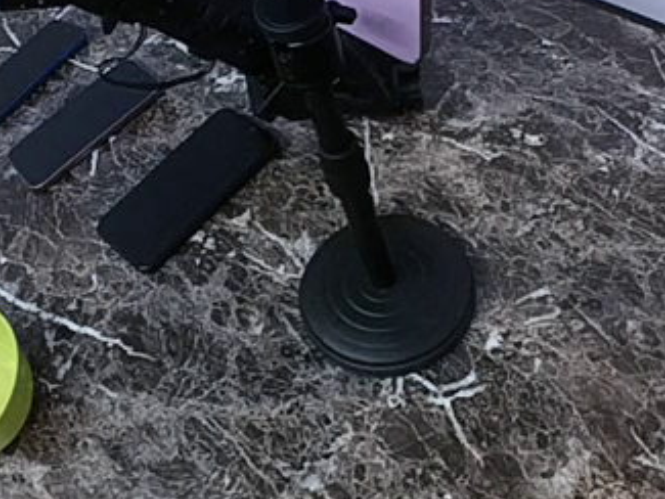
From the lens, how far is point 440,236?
1.474 feet

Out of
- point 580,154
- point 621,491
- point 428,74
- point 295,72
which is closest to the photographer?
point 295,72

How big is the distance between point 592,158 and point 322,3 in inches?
11.68

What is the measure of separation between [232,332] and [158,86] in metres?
0.257

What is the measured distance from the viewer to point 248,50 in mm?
415

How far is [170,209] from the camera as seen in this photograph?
0.514 metres

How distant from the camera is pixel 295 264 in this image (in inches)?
18.73

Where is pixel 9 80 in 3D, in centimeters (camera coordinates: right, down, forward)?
(-33.0, -16.7, 64.8)

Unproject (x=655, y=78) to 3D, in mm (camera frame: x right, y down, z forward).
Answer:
(259, -134, 508)

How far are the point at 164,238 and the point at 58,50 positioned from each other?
11.65 inches

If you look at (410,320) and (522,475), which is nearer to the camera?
(522,475)

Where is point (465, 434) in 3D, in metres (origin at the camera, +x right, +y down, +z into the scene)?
(0.076, 0.107, 0.391)

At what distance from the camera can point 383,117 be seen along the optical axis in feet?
1.750

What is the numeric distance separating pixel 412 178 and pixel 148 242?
19.7 centimetres

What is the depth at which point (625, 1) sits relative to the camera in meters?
0.576

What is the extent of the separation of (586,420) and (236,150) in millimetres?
320

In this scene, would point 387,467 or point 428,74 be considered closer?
point 387,467

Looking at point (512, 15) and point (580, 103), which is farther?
point (512, 15)

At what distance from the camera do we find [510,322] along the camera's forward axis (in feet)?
1.392

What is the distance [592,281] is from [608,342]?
4.4 centimetres

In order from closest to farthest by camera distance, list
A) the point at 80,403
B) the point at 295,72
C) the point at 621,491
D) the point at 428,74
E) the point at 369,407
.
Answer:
the point at 295,72, the point at 621,491, the point at 369,407, the point at 80,403, the point at 428,74

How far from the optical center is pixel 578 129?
19.49 inches

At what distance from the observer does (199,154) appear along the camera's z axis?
0.540m
